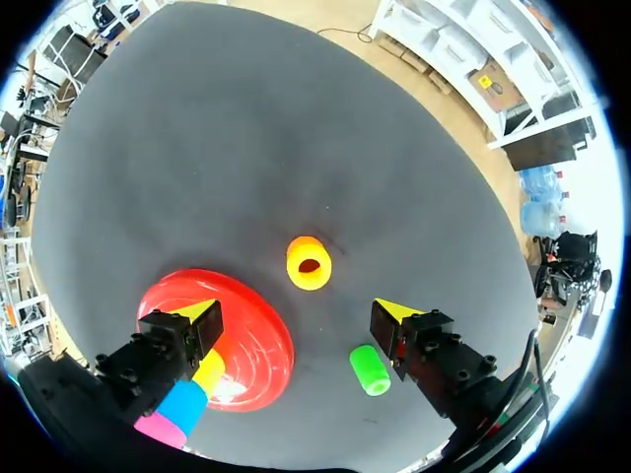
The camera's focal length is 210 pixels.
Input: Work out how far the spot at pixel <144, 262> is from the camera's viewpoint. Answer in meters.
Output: 0.170 meters.
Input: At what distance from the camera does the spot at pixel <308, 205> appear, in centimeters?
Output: 17.6 centimeters.
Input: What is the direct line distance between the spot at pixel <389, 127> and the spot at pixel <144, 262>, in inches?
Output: 11.3 inches.
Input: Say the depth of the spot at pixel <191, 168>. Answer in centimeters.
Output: 17.0 centimeters.
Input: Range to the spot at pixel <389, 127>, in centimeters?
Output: 17.6 centimeters.
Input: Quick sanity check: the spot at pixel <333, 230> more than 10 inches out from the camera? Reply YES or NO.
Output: NO.
